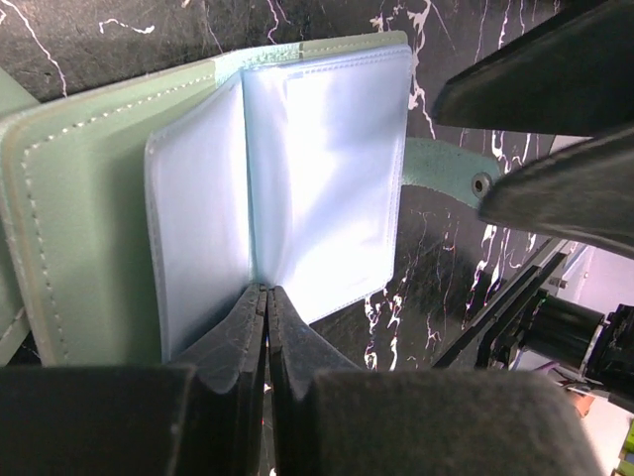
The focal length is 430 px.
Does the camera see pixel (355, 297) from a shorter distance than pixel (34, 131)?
no
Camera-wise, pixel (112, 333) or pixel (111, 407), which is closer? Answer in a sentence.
I'd say pixel (111, 407).
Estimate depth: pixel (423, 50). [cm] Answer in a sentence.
I'd say 18.3 cm.
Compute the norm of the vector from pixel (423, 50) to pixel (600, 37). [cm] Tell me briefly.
Somewhere around 7.0 cm.
